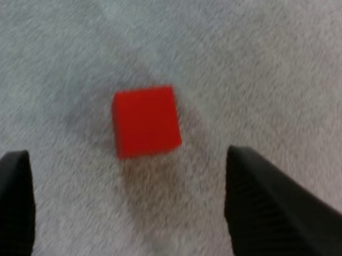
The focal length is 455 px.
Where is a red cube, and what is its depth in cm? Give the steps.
Position in the image: (146, 121)
Opposite edges: (141, 88), (150, 155)
Size in the image = √((150 - 141)² + (155 - 88)²) = 68 px
Physical size ≈ 4.0 cm
Distance from the camera = focal length · physical size / size in the image = 455 · 4.0 / 68 = 26.8 cm
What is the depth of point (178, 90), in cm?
31.5
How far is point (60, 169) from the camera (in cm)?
29.5
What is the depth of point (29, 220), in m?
0.117
